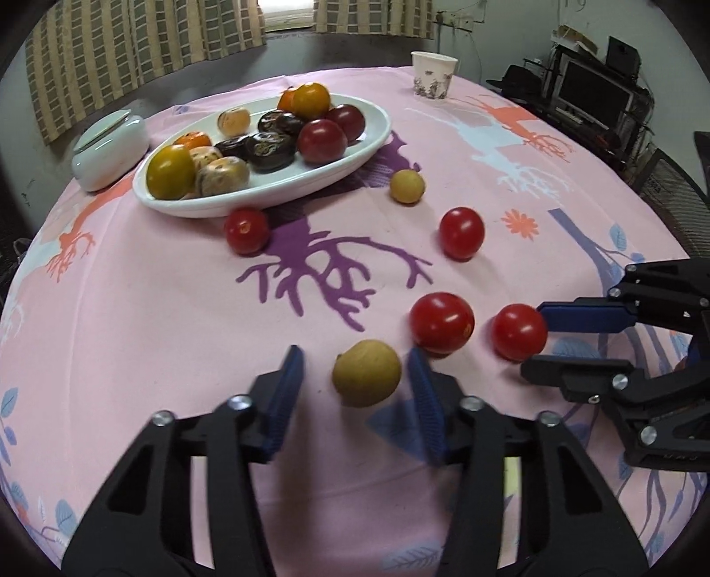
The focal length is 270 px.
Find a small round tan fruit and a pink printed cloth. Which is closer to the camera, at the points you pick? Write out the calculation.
Small round tan fruit: at (367, 372), depth ≈ 10.2 cm
Pink printed cloth: at (177, 311), depth ≈ 13.7 cm
Compare the depths: 10.2 < 13.7
Answer: small round tan fruit
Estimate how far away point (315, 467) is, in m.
0.094
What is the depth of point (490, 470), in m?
0.048
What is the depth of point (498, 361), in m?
0.122
